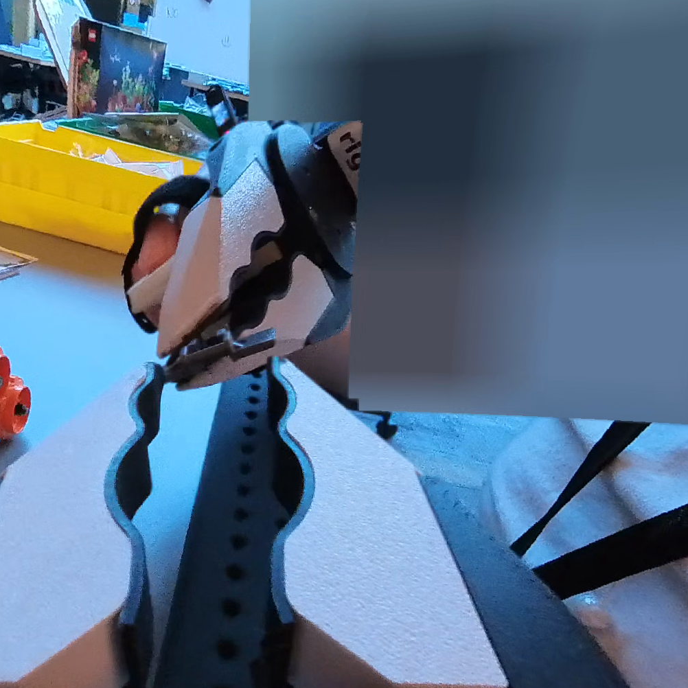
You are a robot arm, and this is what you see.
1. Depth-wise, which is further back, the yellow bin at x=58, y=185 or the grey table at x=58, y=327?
the yellow bin
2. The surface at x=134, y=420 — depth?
10.1 cm
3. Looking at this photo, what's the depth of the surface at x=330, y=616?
6.8 cm
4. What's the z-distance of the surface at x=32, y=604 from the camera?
6.1 cm
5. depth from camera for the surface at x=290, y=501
10.3 cm
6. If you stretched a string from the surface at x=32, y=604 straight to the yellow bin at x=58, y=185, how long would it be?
68.4 cm
